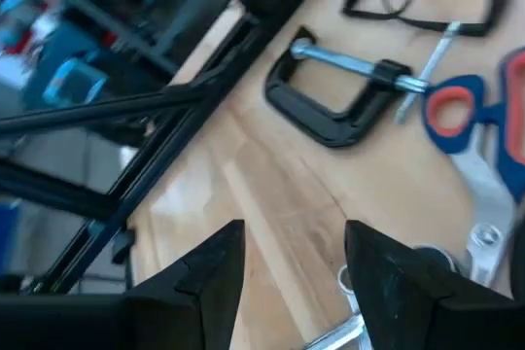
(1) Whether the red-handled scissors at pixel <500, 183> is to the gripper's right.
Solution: yep
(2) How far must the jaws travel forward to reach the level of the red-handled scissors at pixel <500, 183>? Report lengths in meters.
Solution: 0.059
